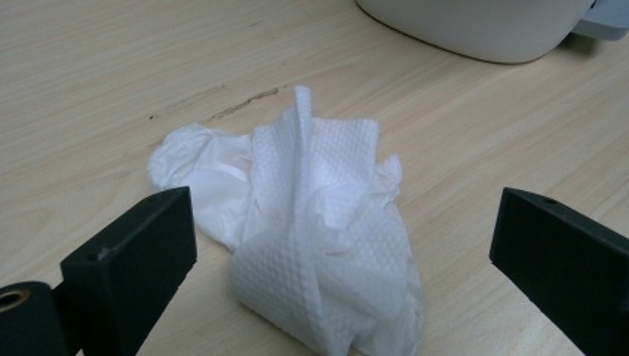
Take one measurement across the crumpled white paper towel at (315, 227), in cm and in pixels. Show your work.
True span ~ 10.8 cm
Edges: (230, 289), (400, 167)
Span in the image = sqrt((400 - 230)**2 + (289 - 167)**2) = 209 px
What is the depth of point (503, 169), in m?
0.191
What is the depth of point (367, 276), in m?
0.135
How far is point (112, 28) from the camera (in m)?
0.270
